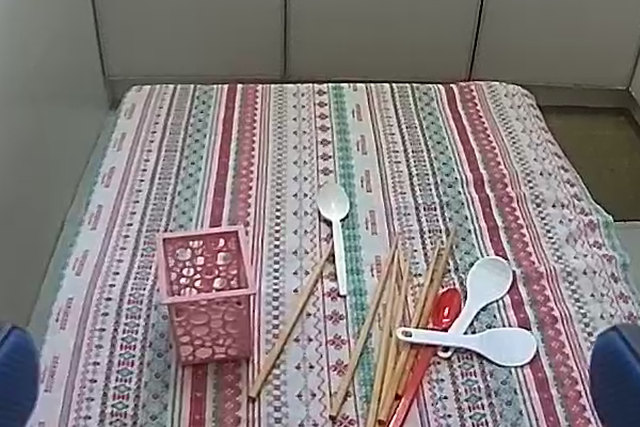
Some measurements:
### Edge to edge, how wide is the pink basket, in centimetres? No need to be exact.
7 centimetres.

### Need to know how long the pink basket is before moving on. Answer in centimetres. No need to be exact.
11 centimetres.

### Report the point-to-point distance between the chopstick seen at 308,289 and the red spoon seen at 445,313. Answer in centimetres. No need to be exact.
13 centimetres.

